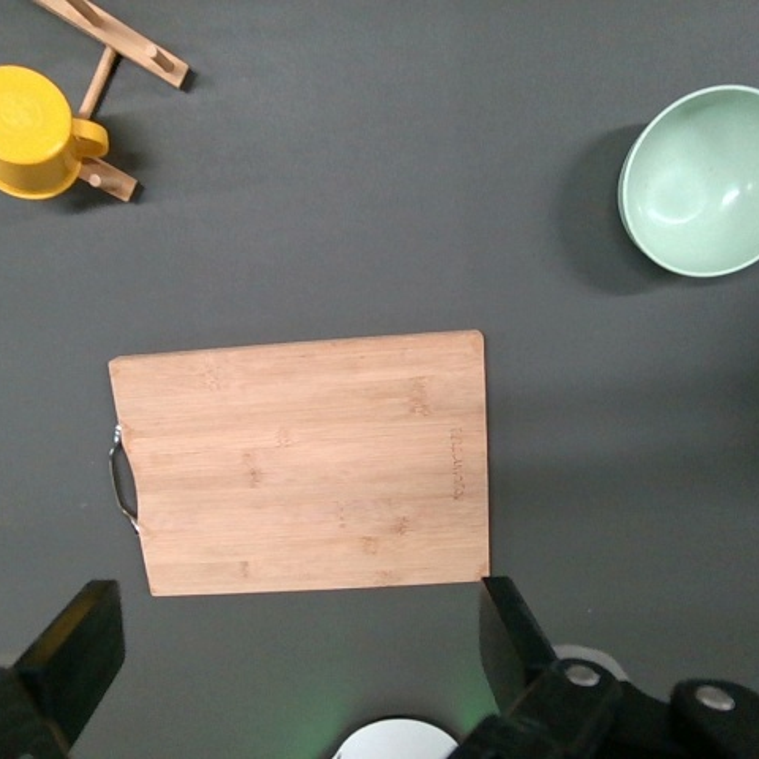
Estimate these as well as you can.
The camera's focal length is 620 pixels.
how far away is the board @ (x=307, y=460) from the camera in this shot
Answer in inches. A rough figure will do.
Seen from the camera, the board @ (x=307, y=460) lies at a depth of 22in.
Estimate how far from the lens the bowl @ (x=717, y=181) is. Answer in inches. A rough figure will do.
Along the camera's viewing axis, the bowl @ (x=717, y=181) is 19in out.
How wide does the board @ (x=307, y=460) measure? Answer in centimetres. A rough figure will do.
The physical width of the board @ (x=307, y=460) comes out to 33cm.
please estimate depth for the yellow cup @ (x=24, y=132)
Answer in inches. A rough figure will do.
The depth of the yellow cup @ (x=24, y=132) is 16in.
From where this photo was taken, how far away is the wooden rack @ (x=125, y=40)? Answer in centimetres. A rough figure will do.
Relative to the camera, the wooden rack @ (x=125, y=40) sits at a depth of 47cm.
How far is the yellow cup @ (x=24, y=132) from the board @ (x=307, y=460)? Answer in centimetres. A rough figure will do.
A straight line from the yellow cup @ (x=24, y=132) to the board @ (x=307, y=460) would be 34cm long.
